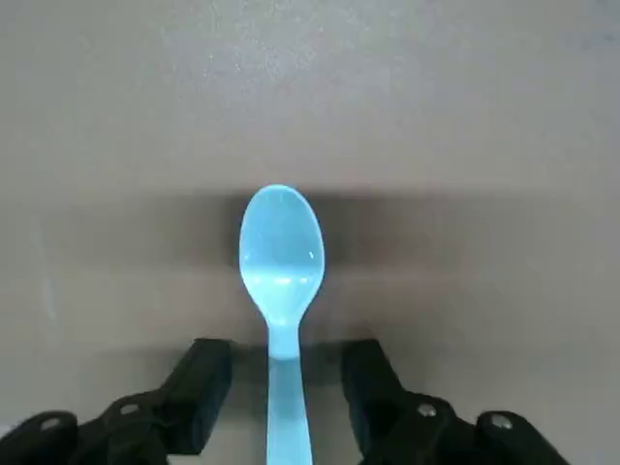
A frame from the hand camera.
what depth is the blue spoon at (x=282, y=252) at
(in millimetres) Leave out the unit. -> 136
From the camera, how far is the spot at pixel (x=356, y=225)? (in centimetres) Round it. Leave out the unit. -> 14
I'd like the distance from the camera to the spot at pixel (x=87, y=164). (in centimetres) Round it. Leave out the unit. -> 14
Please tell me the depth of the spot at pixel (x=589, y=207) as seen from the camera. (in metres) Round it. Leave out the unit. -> 0.14
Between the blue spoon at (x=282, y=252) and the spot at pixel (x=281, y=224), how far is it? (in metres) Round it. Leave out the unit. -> 0.01
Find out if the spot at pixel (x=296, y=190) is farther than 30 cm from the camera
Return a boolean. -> false
